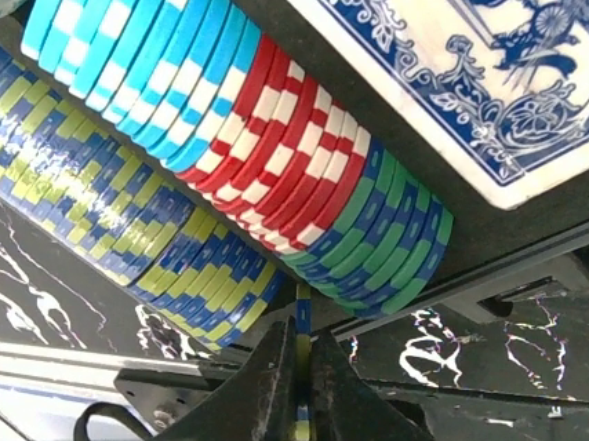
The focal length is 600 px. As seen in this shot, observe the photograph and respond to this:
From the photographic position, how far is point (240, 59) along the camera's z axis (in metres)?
0.108

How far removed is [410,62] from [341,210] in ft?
0.107

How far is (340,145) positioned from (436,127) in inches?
0.78

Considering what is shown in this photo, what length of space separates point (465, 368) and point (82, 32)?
7.95 inches

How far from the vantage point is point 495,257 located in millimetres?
128

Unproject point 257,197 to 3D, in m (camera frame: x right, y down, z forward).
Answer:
(-0.007, -0.004, 0.117)

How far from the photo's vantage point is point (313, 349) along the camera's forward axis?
4.72 inches

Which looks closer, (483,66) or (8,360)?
(483,66)

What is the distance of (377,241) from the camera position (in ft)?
0.392

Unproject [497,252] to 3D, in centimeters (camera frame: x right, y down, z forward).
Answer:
(4.4, 0.7, 12.7)

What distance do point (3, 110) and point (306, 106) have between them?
0.072 m

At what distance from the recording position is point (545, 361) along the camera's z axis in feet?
0.740

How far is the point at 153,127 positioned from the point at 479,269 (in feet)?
0.247

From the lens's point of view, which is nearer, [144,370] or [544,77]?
[544,77]

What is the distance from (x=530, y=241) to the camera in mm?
122

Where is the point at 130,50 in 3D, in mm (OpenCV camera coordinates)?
(-28, -29, 104)

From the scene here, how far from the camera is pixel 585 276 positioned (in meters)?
0.125

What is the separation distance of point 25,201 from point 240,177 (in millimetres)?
63

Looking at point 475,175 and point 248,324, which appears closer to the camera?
point 475,175

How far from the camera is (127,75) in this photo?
0.350ft

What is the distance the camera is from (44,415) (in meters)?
0.492

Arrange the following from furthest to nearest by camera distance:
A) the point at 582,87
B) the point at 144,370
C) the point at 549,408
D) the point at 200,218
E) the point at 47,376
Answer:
the point at 47,376, the point at 144,370, the point at 549,408, the point at 200,218, the point at 582,87

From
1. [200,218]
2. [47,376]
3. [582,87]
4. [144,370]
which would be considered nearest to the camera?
[582,87]
